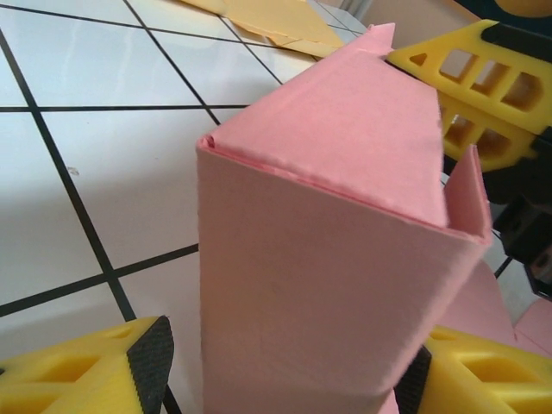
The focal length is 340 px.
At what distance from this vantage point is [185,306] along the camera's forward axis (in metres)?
0.135

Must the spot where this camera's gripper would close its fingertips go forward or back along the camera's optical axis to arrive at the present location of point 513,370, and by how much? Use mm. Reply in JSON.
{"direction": "back", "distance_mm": 28}

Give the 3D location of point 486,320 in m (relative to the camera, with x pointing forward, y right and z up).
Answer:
(0.210, 0.131, -0.069)

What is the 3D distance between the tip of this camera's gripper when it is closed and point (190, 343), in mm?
49

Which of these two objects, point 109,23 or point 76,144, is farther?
point 109,23

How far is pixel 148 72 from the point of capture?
230 mm

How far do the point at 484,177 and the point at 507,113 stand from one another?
0.023 meters

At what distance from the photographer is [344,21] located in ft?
1.966

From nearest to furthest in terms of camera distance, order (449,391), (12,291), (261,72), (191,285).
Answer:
(449,391)
(12,291)
(191,285)
(261,72)

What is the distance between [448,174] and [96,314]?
14.0cm

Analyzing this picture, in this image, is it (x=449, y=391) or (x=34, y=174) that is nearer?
(x=449, y=391)

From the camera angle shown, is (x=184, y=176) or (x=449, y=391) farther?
(x=184, y=176)

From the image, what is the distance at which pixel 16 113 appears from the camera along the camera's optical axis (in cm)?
16.0

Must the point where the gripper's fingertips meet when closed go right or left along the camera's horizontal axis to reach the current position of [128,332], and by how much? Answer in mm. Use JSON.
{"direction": "left", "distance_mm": 36}

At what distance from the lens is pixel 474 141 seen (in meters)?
0.123

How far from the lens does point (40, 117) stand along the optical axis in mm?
165

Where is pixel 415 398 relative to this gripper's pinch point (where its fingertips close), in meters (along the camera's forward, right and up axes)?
(-0.017, 0.031, -0.009)

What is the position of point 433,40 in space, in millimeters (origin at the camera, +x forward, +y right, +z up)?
(124, 58, 61)

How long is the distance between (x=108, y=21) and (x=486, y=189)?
0.896ft

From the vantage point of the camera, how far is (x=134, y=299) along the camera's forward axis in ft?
0.419

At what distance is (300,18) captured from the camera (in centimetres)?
46.7

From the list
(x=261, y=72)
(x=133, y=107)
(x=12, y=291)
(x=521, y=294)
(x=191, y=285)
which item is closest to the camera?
(x=12, y=291)

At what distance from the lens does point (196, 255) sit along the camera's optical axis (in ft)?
0.500

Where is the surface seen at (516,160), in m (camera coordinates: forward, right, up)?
(0.115, 0.082, 0.016)

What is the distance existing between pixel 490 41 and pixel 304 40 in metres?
0.333

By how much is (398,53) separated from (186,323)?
0.134 meters

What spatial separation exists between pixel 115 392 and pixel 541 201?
0.442 feet
